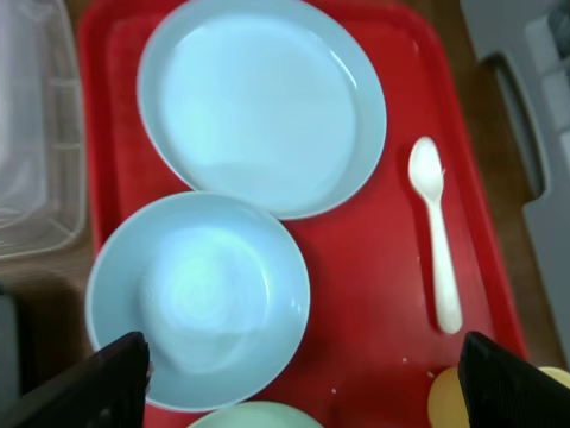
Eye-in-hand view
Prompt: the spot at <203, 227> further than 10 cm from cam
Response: Yes

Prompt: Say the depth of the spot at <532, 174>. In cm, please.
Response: 35.0

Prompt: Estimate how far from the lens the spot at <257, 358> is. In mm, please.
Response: 235

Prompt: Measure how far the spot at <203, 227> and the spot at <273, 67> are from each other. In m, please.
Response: 0.145

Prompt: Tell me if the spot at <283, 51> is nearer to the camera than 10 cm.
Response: No

